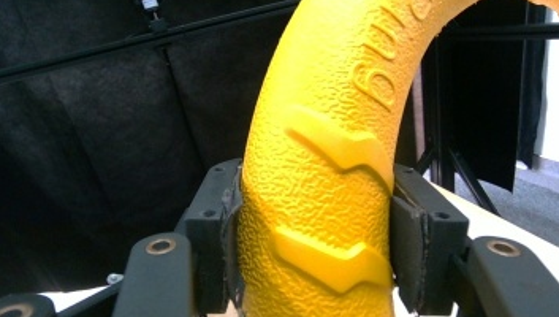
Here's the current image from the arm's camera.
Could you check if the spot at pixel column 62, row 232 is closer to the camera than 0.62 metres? no
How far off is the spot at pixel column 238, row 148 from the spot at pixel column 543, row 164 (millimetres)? 1467 millimetres
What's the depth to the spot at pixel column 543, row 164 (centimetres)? 164.4 centimetres
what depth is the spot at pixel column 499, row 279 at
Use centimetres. 6.0 centimetres
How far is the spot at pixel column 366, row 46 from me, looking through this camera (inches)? 3.2 inches
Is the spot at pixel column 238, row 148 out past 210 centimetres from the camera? no
